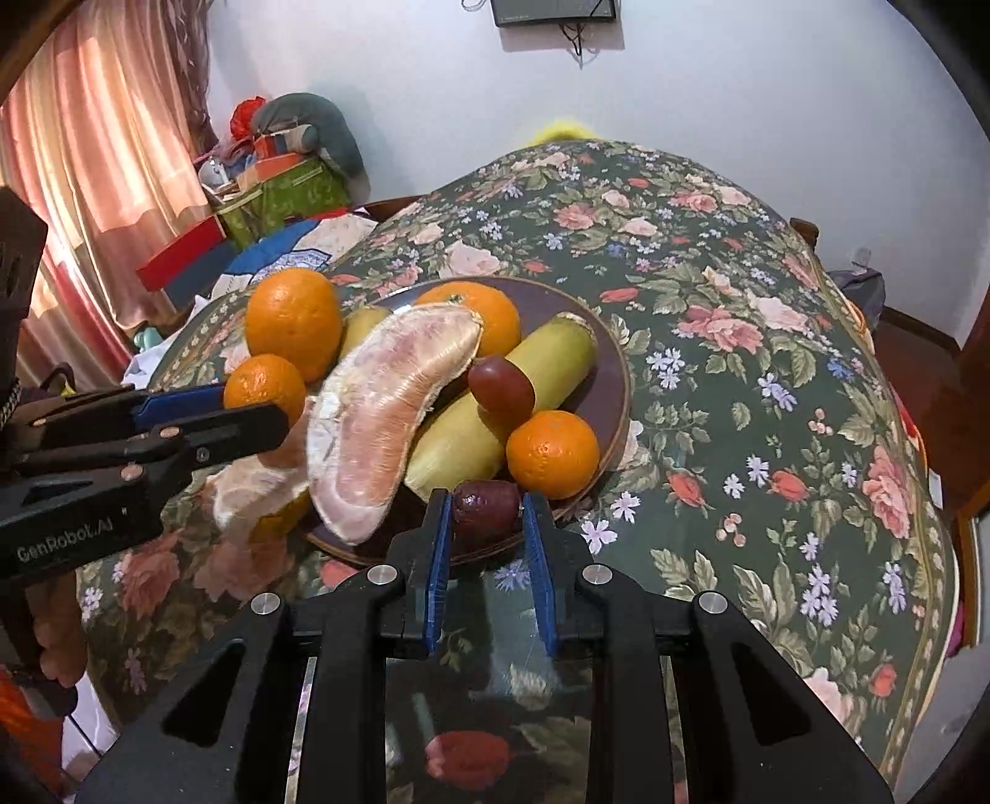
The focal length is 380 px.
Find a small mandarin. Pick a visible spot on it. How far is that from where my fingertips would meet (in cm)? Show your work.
Where the fingertips would meet: at (487, 515), depth ≈ 12.9 cm
Small mandarin: at (552, 453), depth ≈ 12.9 cm
Forward = object depth − fingertip depth = 12.9 − 12.9 = 0.0 cm
Right of the fingertips ≈ 2.2 cm
Down from the fingertips ≈ -2.2 cm
Straight-line distance = √(forward² + right² + down²) = √(0.0² + 2.2² + (-2.2)²) = 3.1 cm
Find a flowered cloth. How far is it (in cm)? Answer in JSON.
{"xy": [743, 346], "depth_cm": 19.4}
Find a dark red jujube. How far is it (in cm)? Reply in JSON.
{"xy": [487, 509], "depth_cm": 11.8}
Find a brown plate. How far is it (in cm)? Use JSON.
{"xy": [610, 365], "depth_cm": 18.2}
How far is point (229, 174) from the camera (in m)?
1.224
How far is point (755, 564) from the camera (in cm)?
11.7
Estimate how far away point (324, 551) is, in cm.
14.9
